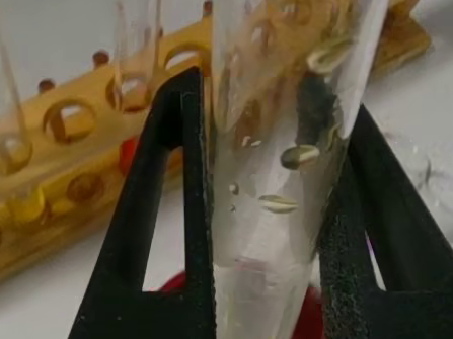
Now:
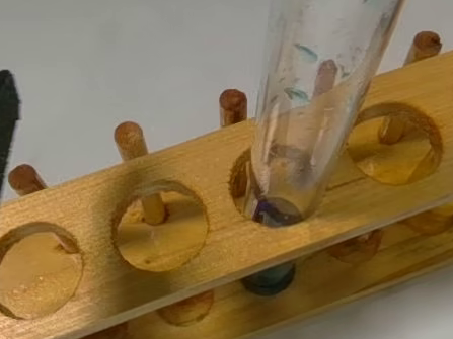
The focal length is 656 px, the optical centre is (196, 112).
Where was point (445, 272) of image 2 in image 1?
[51, 257]
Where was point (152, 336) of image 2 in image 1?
out of view
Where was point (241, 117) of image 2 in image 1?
out of view
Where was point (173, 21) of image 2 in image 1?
out of view
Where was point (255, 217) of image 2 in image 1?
out of view
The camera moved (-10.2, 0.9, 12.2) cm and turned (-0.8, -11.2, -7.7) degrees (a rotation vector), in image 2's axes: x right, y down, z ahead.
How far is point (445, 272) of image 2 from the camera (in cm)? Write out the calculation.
In image 1: (51, 257)
Lens distortion: small
Without the rotation = (51, 257) rotated by (0.8, 11.2, 7.7) degrees = (165, 232)
Shift in x = 165 - 445 = -280 px
Pixels from centre = 165 - 196 = -31 px
Depth = (focal length * move right - pixels from centre * move ahead) / shift = (656 * (-10.2) - (-31) * 12.2) / (-280) = (-6691.2 - (-378.2)) / (-280) = -6313 / (-280) = 22.5 cm
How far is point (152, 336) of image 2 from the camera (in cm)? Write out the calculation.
In image 1: out of view, so can't triangulate
Depth ~ 21.1 cm
